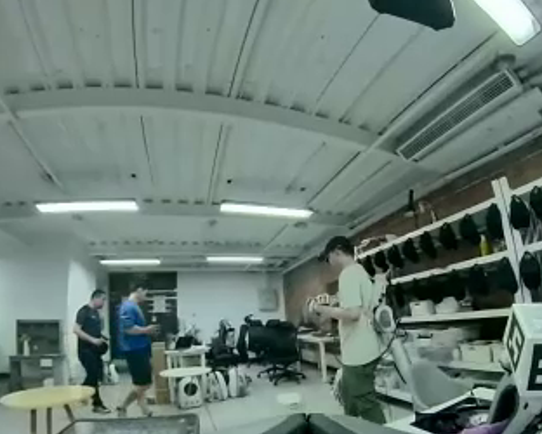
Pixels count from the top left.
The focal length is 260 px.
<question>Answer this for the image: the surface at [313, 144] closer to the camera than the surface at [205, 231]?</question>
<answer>yes</answer>
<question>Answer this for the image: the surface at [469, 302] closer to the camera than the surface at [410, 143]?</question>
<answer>yes</answer>
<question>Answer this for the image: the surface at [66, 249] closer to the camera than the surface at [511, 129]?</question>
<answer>no</answer>
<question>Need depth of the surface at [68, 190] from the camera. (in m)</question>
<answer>3.29 meters</answer>
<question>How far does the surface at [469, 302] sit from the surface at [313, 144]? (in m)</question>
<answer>2.34 meters</answer>
